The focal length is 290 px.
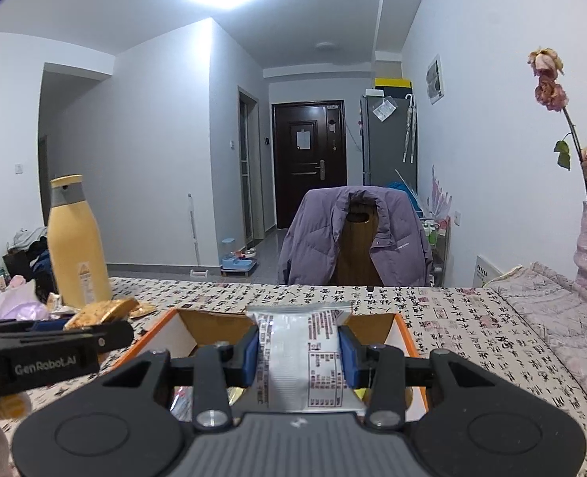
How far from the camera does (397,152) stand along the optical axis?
9.215 ft

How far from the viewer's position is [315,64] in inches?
158.80

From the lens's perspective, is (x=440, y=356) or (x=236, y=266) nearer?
(x=440, y=356)

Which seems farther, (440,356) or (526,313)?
(526,313)

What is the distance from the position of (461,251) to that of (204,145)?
7.753ft

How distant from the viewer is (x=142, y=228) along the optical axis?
2.952 meters

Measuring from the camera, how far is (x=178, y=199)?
2815 millimetres

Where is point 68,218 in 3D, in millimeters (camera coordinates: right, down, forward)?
(-490, -55, 503)

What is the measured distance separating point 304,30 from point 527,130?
3.058 m

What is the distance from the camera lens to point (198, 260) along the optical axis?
292.7 cm

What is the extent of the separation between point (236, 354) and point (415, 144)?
10.165 ft

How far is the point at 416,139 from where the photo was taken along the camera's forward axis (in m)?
2.717

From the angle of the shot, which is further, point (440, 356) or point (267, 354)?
point (267, 354)

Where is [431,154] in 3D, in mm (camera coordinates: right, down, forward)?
(1156, -735, 2228)

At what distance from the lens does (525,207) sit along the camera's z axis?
876mm

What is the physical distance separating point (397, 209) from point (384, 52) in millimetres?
3067

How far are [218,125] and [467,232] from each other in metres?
2.461

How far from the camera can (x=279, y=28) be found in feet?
9.309

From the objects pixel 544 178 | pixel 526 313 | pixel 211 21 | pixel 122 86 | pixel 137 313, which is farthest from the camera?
pixel 122 86

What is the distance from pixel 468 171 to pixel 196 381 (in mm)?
1807

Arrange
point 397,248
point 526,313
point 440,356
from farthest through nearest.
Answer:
point 397,248 > point 526,313 > point 440,356

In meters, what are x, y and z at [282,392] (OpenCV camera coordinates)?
(-0.005, 0.060, 0.104)

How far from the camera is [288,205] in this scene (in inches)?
193.23
